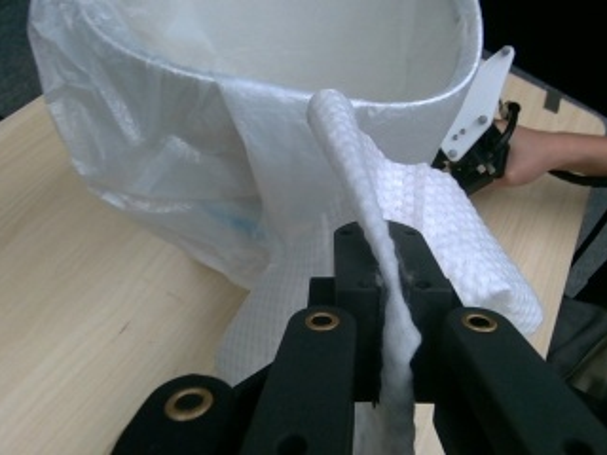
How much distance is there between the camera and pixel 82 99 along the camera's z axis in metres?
0.20

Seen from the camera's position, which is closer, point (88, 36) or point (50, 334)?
point (88, 36)

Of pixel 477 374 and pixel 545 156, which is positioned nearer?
pixel 477 374

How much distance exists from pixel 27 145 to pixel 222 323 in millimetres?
283

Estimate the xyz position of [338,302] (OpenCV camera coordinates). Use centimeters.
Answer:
(0.7, 1.4, 7.9)

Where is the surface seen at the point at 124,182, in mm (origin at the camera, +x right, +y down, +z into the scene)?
(-93, -23, 224)

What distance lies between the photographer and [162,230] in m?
0.25

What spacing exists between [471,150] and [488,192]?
178mm

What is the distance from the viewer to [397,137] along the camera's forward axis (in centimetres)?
19.2

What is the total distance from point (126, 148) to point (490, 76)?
253 mm

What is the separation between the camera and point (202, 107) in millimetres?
188

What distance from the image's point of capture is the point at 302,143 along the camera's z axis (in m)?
0.19

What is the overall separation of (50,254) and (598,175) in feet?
1.77

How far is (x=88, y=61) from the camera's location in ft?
0.63

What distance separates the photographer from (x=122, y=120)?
7.80 inches

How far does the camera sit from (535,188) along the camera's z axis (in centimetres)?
48.2

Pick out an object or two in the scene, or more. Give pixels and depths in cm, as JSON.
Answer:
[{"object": "liner", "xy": [152, 171], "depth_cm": 22.5}, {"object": "paper towel", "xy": [427, 218], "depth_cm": 13.7}]
